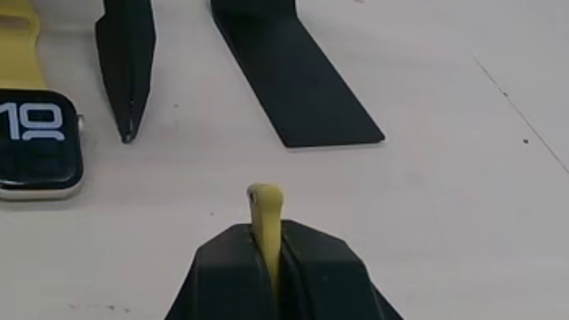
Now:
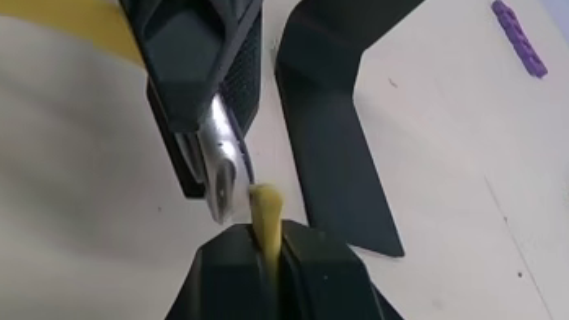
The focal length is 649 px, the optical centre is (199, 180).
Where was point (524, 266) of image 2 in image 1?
[532, 133]
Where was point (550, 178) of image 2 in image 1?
[567, 50]
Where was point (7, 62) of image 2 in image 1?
out of view
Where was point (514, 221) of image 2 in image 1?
[519, 94]
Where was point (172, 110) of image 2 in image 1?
moved
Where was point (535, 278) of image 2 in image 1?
[549, 141]
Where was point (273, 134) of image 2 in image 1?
[221, 66]
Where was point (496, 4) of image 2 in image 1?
out of view
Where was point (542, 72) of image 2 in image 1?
out of view
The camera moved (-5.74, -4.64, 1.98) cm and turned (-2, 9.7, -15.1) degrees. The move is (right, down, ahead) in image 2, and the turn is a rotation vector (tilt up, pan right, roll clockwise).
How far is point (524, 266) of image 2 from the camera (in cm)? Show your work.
In image 1: (532, 133)
Lens distortion: small
Corrected for the turn = (532, 133) rotated by (2, -9.7, 15.1) degrees = (408, 183)
Shift in x = 408 − 524 = -116 px
Pixels from centre = 408 − 199 = 209 px
Depth = (focal length × move right − pixels from centre × move ahead) ÷ shift = (649 × (-5.74) − 209 × 1.98) ÷ (-116) = (-3725.26 − 413.82) ÷ (-116) = -4139.08 ÷ (-116) = 35.7 cm
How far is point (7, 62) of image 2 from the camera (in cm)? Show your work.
In image 1: out of view, so can't triangulate
Estimated depth ≈ 21.0 cm
